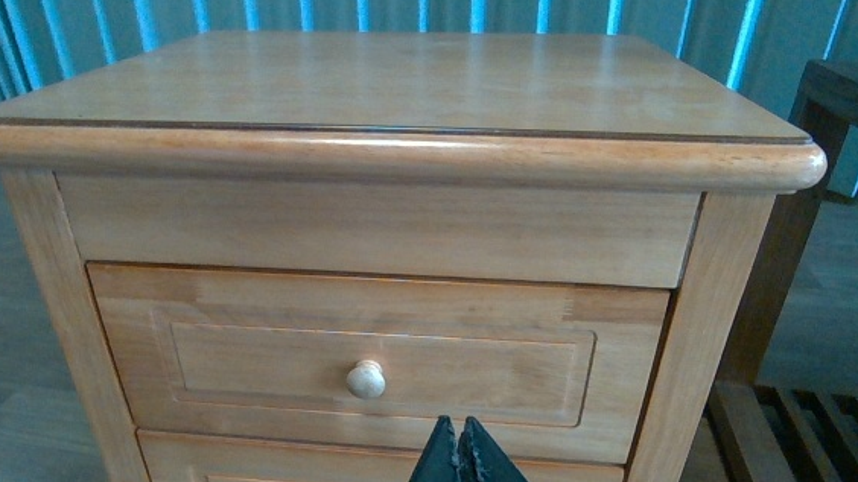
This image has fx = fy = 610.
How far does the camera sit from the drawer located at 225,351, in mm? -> ~414 mm
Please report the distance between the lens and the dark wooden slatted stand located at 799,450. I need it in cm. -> ~71.6 cm
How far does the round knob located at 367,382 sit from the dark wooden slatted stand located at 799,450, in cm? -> ~61.1 cm
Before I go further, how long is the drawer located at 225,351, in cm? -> ~36.2 cm
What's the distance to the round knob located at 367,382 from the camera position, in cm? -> ~39.1 cm
